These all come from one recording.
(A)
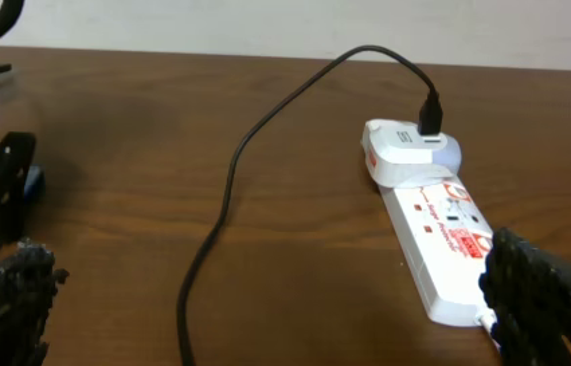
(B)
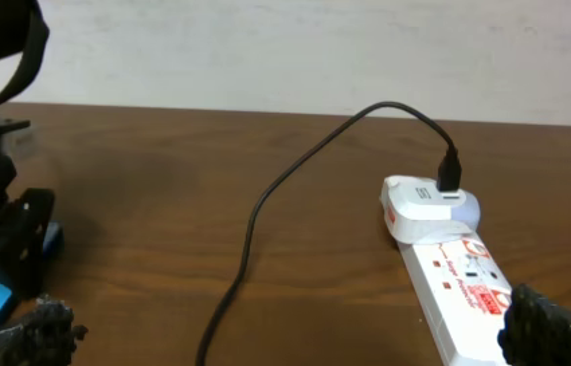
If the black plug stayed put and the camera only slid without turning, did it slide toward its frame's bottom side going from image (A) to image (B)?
no
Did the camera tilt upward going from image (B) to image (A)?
no
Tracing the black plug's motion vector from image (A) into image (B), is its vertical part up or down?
down
